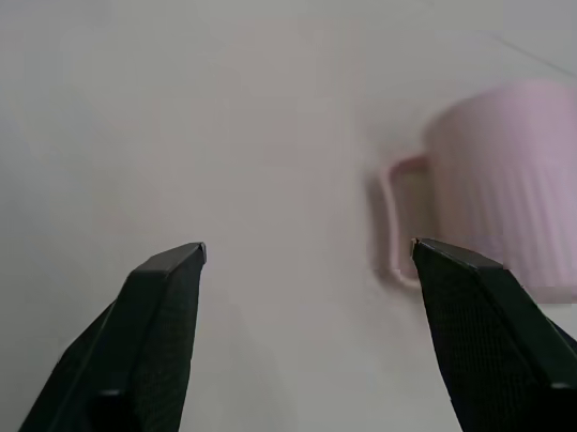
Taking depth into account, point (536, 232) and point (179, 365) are 7 inches apart.
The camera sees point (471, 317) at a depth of 3 inches.
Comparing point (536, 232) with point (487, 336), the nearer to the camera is point (487, 336).
